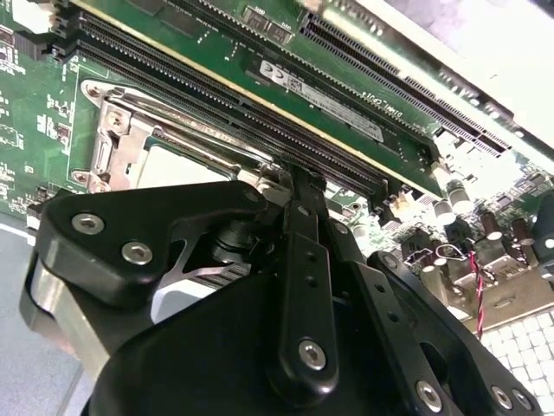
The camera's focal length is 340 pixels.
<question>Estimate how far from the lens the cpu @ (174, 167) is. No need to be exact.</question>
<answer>Maybe 6 inches.</answer>
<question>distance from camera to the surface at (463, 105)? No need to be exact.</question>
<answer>Depth: 2 inches.</answer>
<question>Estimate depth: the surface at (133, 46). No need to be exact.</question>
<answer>The surface at (133, 46) sits about 5 inches away.</answer>
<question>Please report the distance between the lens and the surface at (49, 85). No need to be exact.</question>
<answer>Looks like 5 inches.</answer>
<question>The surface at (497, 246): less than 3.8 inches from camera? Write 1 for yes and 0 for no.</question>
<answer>0</answer>
